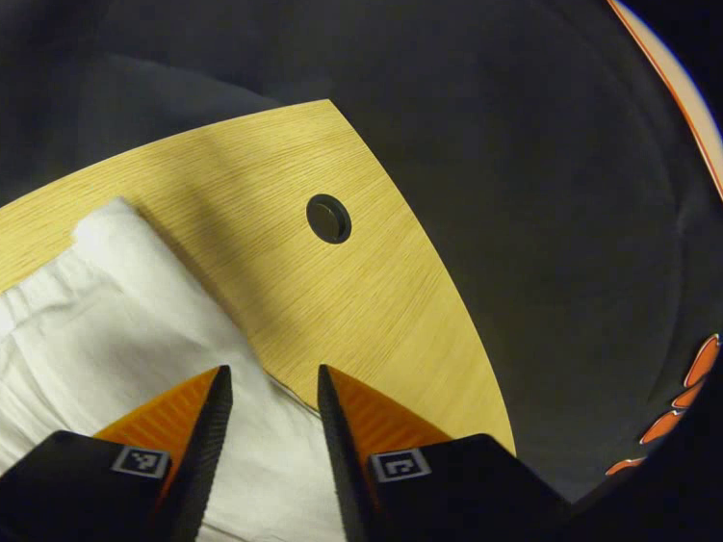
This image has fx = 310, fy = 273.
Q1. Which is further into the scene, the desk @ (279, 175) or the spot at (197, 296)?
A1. The desk @ (279, 175).

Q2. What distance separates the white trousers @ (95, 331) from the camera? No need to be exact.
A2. 14cm.

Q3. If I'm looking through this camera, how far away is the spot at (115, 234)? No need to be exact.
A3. 16cm.

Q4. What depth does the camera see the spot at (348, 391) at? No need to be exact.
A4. 12cm.

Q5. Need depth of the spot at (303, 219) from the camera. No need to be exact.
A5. 29cm.

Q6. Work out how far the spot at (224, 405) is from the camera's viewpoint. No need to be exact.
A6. 11cm.

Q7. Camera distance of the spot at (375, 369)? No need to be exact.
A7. 31cm.

